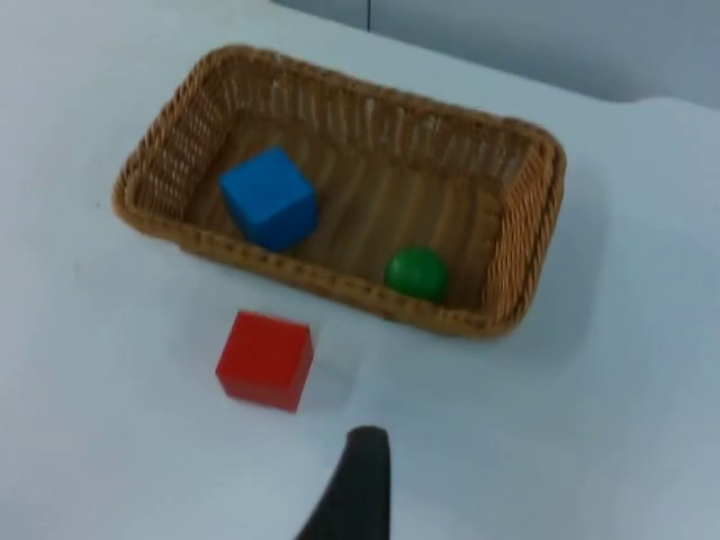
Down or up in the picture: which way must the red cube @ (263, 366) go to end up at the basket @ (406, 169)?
up
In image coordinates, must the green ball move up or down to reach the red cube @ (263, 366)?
down
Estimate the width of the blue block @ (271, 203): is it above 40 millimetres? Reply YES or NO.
YES
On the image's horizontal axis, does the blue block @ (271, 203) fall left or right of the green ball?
left
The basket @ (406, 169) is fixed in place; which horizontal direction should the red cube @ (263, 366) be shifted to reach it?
right
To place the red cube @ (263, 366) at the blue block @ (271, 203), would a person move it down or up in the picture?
up
